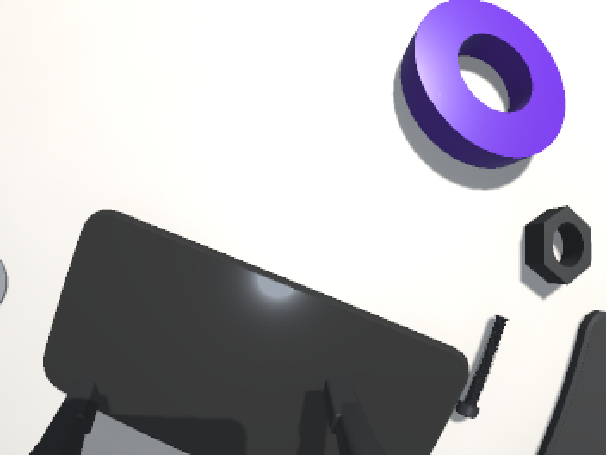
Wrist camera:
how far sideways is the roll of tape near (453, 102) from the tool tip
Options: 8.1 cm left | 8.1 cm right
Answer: 8.1 cm right
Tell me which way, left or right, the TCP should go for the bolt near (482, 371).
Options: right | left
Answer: right
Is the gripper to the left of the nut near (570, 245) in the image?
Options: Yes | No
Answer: Yes
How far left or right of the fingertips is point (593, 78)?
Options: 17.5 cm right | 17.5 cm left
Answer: 17.5 cm right
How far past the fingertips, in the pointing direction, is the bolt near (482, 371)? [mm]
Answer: 8 mm
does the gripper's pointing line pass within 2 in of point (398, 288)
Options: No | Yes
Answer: No
